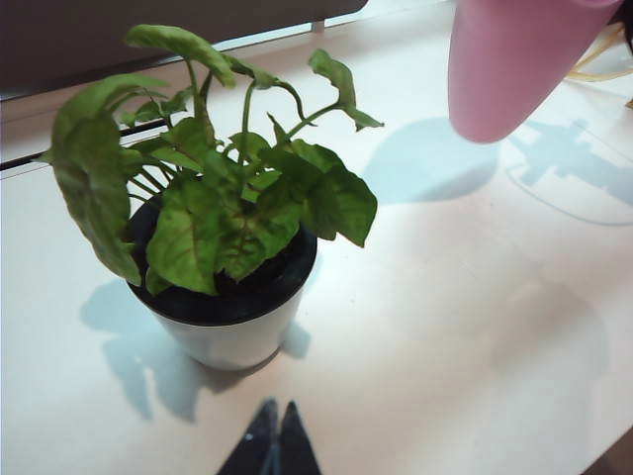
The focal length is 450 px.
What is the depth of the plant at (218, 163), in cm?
20.9
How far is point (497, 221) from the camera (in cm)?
52.5
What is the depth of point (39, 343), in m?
0.390
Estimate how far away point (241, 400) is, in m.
0.372
